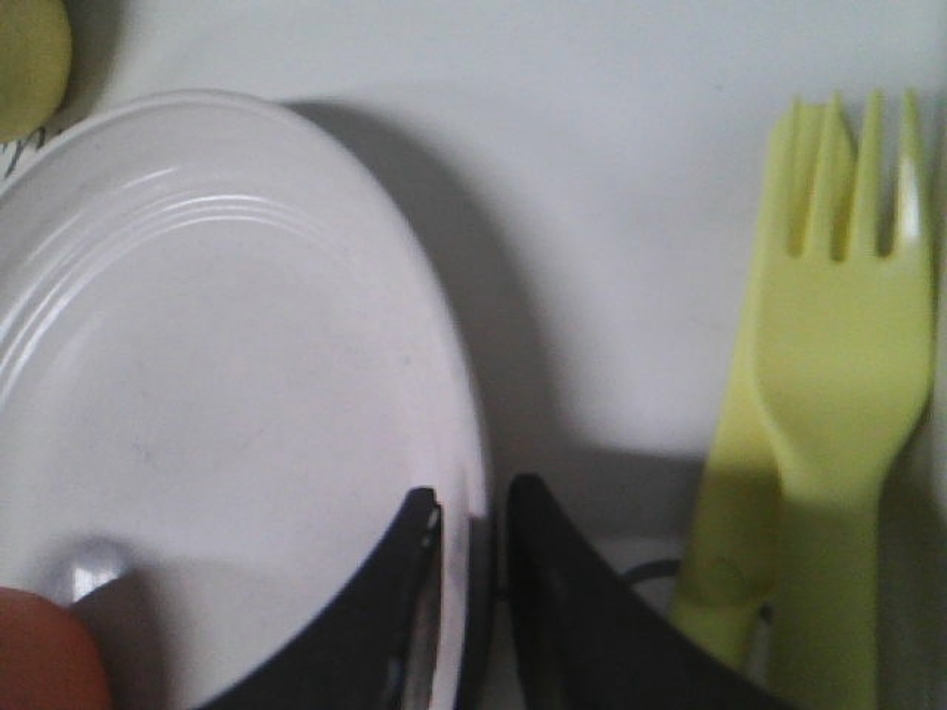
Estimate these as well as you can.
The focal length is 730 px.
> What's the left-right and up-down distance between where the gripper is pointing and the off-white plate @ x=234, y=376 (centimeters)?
5.7cm left; 0.4cm up
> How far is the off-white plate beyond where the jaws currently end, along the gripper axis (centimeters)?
Roughly 5.5cm
